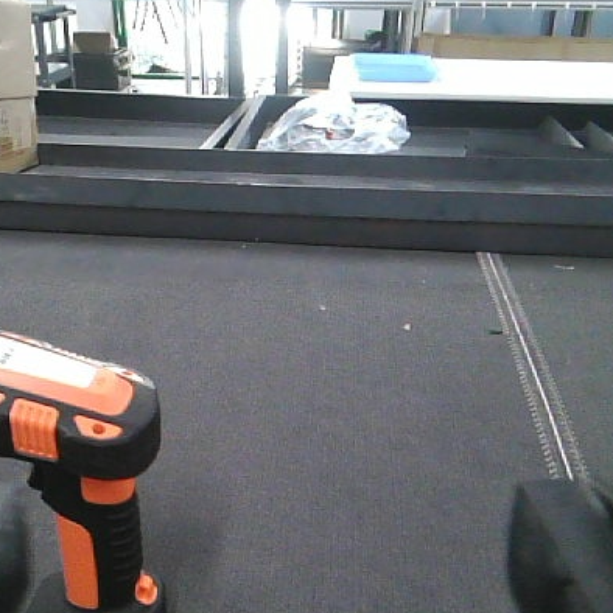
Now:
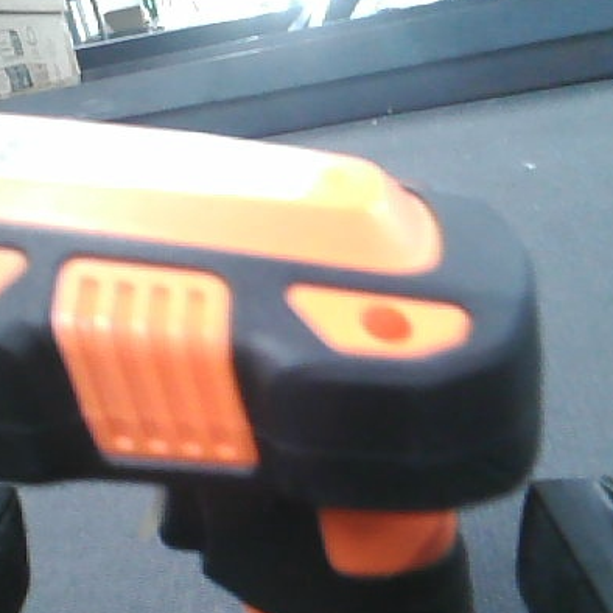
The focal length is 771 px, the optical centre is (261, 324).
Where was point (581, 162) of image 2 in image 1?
[352, 312]
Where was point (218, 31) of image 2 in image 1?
[165, 105]
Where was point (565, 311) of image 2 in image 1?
[292, 411]
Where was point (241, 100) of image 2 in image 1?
[153, 210]
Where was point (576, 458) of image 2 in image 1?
[256, 491]
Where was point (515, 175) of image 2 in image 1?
[311, 312]
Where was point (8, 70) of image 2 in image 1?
out of view
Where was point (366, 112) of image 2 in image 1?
[240, 237]
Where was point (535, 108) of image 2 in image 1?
[348, 262]
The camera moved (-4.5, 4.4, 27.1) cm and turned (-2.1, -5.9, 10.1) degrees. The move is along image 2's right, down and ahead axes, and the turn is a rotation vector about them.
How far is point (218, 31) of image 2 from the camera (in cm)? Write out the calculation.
Match in image 1: (165, 105)
Lens distortion: small
Corrected for the turn = (165, 105) rotated by (2.1, 5.9, -10.1) degrees = (205, 90)
Disparity in y = 90 - 31 = 59 px
Pixels from centre = 90 - 324 = -234 px
Depth = (focal length * move down - pixels from centre * move ahead) / disparity = (771 * 4.4 - (-234) * 27.1) / 59 = (3392.4 - (-6341.4)) / 59 = 9733.8 / 59 = 165.0 cm
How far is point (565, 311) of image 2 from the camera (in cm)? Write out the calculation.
Match in image 1: (292, 411)
Lens distortion: small
Corrected for the turn = (292, 411) rotated by (2.1, 5.9, -10.1) degrees = (384, 370)
Disparity in x = 384 - 565 = -181 px
Pixels from centre = 384 - 261 = 123 px
Depth = (focal length * move right - pixels from centre * move ahead) / disparity = (771 * (-4.5) - 123 * 27.1) / (-181) = (-3469.5 - 3333.3) / (-181) = -6802.8 / (-181) = 37.6 cm
